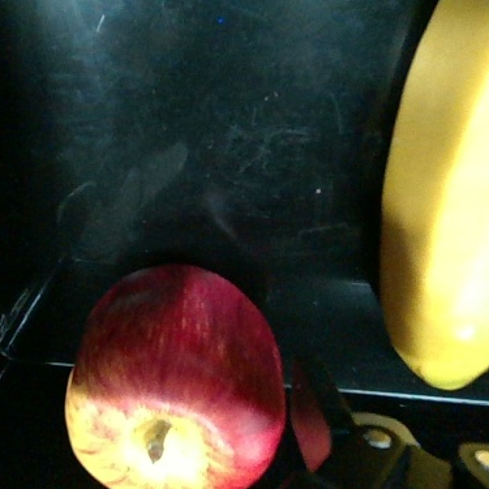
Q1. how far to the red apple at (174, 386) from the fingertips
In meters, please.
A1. 0.032 m

